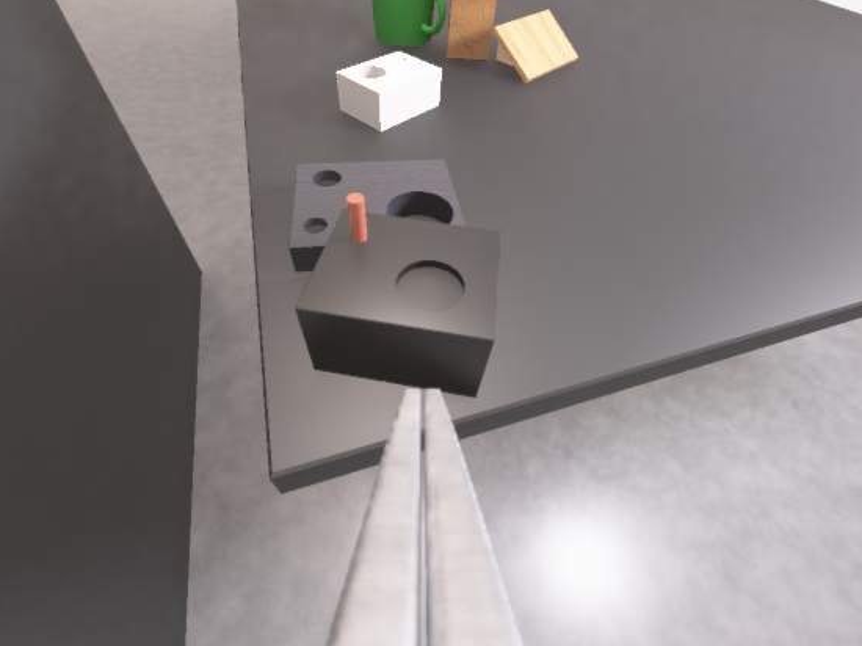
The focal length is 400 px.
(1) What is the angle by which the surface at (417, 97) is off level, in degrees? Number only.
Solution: 90
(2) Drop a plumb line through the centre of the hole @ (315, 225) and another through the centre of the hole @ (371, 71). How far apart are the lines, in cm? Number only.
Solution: 22
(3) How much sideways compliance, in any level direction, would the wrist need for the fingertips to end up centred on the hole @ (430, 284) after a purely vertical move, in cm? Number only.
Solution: 9
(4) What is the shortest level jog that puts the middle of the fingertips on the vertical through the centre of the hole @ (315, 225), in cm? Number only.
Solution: 19
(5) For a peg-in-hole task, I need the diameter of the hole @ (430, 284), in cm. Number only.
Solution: 3
